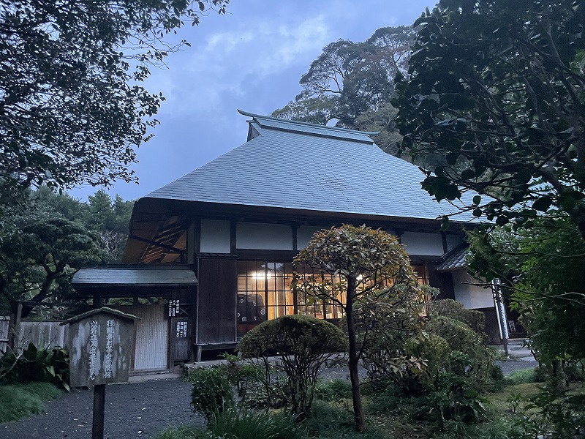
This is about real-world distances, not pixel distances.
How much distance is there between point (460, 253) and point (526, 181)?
10.8 metres

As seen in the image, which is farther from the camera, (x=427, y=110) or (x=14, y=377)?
(x=14, y=377)

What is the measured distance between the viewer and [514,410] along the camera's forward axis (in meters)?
3.83

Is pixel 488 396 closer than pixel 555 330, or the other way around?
pixel 555 330

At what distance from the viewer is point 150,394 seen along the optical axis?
672cm

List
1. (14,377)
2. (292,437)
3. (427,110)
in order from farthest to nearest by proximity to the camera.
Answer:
(14,377) → (292,437) → (427,110)

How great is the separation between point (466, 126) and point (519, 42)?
489 millimetres

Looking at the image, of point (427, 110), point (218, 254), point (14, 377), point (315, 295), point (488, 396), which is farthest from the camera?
point (218, 254)

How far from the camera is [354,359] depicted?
3984 mm

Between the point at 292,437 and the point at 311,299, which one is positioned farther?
the point at 311,299

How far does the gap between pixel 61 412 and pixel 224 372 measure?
2.93 metres

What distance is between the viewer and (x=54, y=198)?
2620 cm

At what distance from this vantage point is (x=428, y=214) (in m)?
11.3

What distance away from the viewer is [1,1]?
14.1ft

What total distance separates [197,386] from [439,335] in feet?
10.6

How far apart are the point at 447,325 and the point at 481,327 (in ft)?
7.62

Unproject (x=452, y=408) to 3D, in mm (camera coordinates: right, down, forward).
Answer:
(1621, 1918, 3938)

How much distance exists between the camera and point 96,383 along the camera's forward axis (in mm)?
3580

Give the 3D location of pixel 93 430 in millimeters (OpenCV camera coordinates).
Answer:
(-1772, 1882, 3463)

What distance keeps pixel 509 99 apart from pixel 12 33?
201 inches

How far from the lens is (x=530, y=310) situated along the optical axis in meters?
3.91

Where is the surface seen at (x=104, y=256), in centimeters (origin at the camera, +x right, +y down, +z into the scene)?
(-736, 145, 1523)

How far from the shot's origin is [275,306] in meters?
10.2
